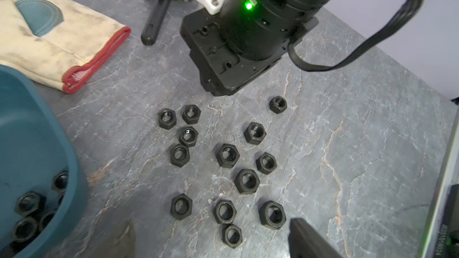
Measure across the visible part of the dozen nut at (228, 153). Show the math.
Actual size ≈ 2.7 cm
Opposite edges: (222, 166), (233, 144)
Apparent size = sqrt((233 - 222)^2 + (166 - 144)^2) = 25 px
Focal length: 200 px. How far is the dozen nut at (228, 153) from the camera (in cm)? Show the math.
Distance = focal length * actual size / apparent size = 200 * 2.7 / 25 = 21.6 cm
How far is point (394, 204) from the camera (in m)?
0.25
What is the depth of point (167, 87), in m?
0.27
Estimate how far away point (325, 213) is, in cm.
23.0
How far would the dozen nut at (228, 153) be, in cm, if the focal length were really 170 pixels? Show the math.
Distance = focal length * actual size / apparent size = 170 * 2.7 / 25 = 18.4 cm
